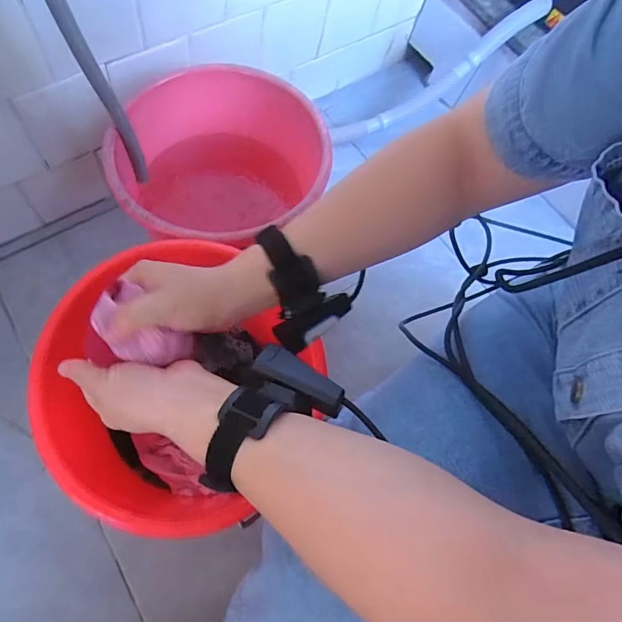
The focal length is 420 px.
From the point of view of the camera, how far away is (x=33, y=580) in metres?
0.56

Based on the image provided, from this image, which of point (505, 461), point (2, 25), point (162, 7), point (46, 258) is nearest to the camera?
point (505, 461)

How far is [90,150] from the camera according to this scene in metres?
0.70

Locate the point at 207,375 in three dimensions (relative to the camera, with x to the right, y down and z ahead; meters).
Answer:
(-0.080, 0.047, 0.300)

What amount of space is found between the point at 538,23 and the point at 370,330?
710mm

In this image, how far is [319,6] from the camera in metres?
0.79

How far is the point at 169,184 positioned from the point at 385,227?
17.30 inches

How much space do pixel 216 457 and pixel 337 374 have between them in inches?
20.08

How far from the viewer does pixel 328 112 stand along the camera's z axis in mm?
1007

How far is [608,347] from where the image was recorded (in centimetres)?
24.0

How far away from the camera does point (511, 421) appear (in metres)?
0.33

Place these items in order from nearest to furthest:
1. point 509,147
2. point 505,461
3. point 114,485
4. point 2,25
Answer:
point 509,147
point 505,461
point 114,485
point 2,25

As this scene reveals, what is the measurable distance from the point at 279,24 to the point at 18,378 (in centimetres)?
78.9

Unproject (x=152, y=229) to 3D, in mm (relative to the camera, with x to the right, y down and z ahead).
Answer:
(-203, -104, 497)

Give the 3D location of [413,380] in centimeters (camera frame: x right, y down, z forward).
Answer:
(8.1, 5.7, 36.6)

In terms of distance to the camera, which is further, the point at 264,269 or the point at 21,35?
the point at 21,35

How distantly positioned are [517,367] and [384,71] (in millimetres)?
960

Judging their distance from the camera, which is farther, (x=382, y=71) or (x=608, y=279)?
(x=382, y=71)

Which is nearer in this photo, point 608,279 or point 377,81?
point 608,279

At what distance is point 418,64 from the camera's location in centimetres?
107.4

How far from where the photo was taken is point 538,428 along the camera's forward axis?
322 millimetres

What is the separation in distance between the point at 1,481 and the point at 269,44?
90.1 cm

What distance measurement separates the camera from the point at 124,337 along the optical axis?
286 millimetres
